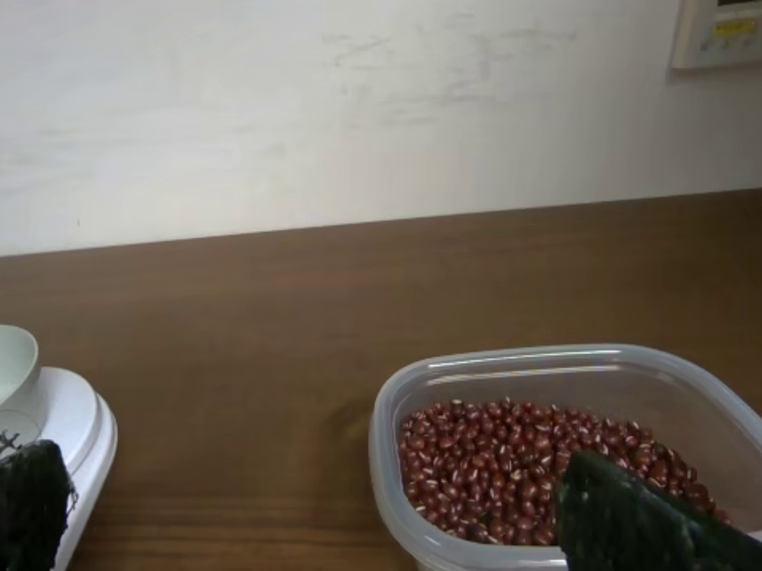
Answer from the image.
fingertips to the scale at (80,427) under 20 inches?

yes

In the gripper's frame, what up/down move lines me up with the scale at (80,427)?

5.4 inches down

